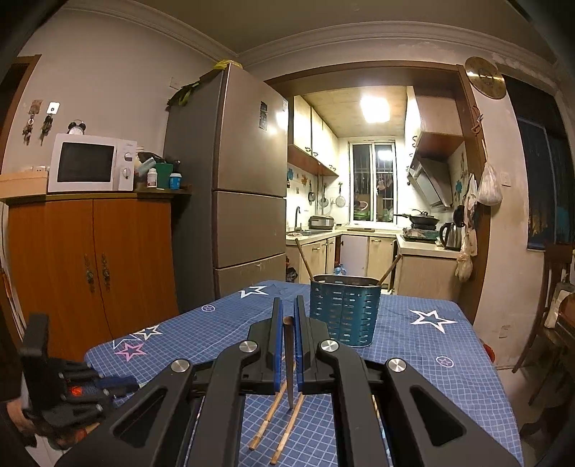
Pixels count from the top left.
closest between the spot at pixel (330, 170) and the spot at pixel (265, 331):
The spot at pixel (265, 331)
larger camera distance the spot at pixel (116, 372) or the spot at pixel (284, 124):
The spot at pixel (284, 124)
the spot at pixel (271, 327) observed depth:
0.3 ft
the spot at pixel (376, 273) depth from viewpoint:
9.5 ft
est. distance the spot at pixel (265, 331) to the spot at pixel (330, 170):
10.5 ft
